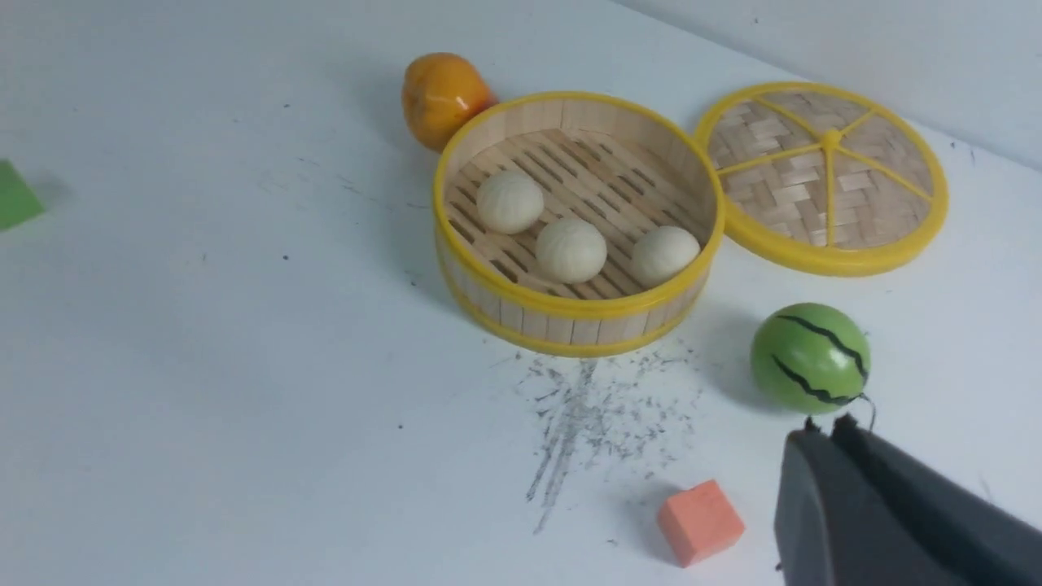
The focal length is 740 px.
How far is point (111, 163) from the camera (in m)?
0.655
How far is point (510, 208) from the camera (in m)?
0.558
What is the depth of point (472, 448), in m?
0.502
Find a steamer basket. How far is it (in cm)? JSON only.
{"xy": [620, 169], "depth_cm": 62.4}
